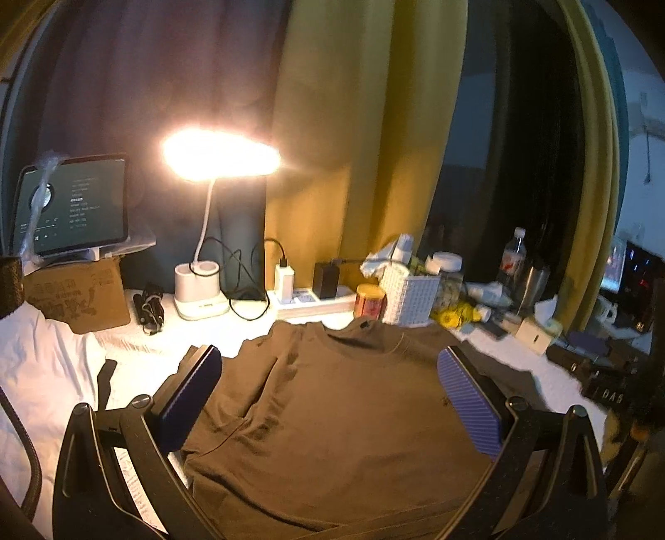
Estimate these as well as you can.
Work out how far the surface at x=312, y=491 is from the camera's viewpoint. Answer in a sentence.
Relative to the camera, the surface at x=312, y=491 sits at a depth of 18.2 centimeters.

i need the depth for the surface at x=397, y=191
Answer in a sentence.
Seen from the camera, the surface at x=397, y=191 lies at a depth of 47.0 centimeters.

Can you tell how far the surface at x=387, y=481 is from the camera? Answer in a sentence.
In this image, the depth of the surface at x=387, y=481 is roughly 19.8 centimeters.

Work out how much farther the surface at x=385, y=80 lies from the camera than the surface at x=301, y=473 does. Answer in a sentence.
Seen from the camera, the surface at x=385, y=80 lies further off than the surface at x=301, y=473 by about 20.9 centimeters.

